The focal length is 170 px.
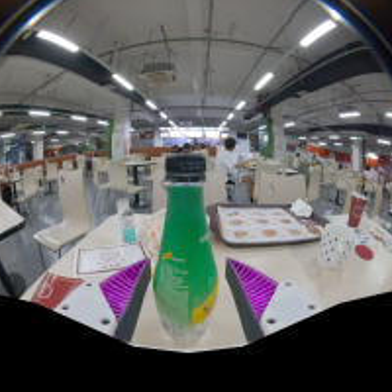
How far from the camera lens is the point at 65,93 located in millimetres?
3490

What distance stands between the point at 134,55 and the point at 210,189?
4.414m

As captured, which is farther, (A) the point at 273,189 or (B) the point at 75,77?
(B) the point at 75,77

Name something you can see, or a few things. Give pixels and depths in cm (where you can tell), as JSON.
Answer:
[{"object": "red packet", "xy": [55, 289]}, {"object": "flat tray", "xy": [263, 224], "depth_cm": 49.4}, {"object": "white cup", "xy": [334, 245]}, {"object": "green plastic bottle", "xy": [185, 253], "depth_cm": 10.5}, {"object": "pale table", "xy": [136, 322]}, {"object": "small bottle", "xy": [130, 228], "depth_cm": 38.4}]

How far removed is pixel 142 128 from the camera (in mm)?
7148

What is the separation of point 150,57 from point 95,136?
497.0 cm

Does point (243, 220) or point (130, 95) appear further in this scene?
point (130, 95)

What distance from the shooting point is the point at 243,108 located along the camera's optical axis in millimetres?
6734

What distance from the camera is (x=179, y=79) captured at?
179.58 inches

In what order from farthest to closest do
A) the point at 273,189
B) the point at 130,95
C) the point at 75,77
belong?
1. the point at 130,95
2. the point at 75,77
3. the point at 273,189

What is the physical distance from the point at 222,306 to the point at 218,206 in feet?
1.506

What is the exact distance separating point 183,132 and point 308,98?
5436mm

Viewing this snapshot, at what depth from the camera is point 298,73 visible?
2.922 m

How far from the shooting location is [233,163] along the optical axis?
2.451 metres

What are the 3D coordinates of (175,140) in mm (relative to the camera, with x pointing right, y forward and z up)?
(-873, 7081, 2410)

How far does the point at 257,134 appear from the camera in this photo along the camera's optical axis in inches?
278.15

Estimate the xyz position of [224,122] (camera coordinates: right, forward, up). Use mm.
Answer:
(1271, 6989, 3228)

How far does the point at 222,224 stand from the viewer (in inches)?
19.96
